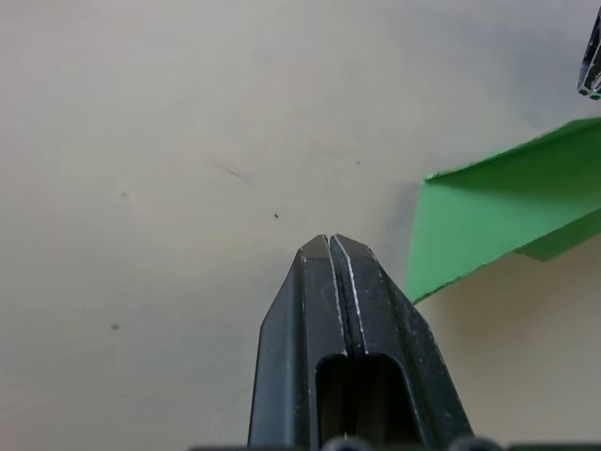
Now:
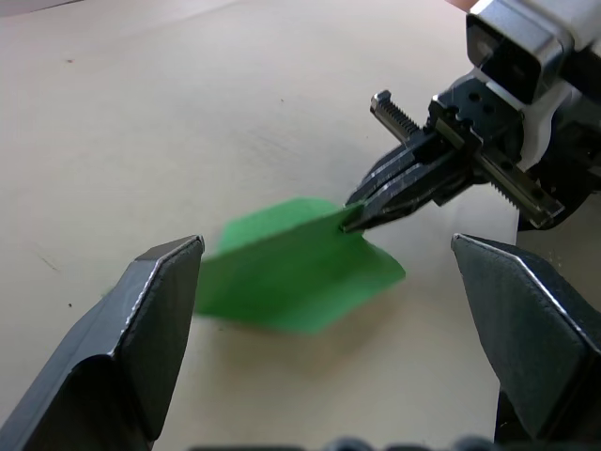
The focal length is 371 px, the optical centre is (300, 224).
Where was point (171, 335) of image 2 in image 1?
on the gripper
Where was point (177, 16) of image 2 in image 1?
out of view
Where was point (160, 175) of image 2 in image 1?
[303, 51]
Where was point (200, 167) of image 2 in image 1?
[344, 36]
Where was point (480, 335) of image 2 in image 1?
on the gripper
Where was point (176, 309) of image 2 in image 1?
on the gripper
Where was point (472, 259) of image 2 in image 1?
on the gripper
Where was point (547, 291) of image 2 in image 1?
on the gripper
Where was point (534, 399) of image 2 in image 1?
on the gripper
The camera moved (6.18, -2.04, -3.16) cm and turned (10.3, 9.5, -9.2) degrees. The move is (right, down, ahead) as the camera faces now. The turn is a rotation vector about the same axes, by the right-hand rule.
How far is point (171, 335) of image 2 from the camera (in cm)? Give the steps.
Match in image 1: it moves with the camera, so can't triangulate
Depth ≈ 7.7 cm
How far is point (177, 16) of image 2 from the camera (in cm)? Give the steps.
Match in image 1: out of view, so can't triangulate
Depth ≈ 31.7 cm
